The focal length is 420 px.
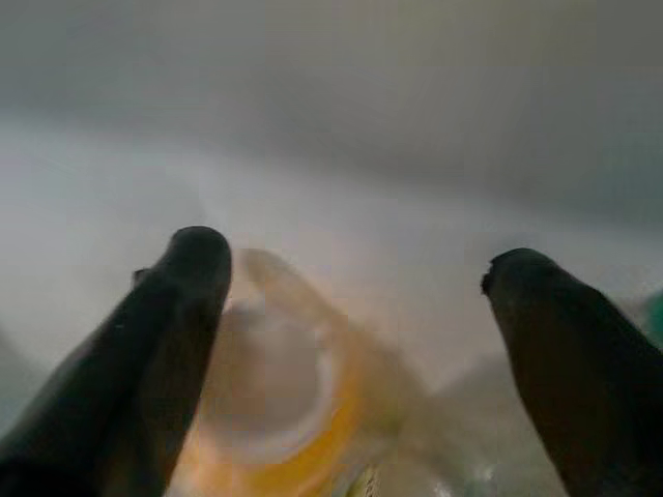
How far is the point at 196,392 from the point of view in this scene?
0.245ft

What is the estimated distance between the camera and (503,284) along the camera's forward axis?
9.1 cm

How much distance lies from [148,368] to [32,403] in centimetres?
1.6

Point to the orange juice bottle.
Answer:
(275, 413)

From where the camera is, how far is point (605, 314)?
0.221 ft

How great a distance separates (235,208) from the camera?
0.412ft

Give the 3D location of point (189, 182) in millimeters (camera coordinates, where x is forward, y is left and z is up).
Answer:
(126, 43, 18)

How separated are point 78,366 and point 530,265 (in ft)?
0.27

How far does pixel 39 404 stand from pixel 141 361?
14mm

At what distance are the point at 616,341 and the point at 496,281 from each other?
0.03 metres

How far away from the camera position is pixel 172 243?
0.296 ft

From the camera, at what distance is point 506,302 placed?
0.293 feet

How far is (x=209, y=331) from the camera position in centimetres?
8.0

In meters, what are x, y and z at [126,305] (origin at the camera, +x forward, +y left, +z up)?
(0.066, 0.033, -0.010)

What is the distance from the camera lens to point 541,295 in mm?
76
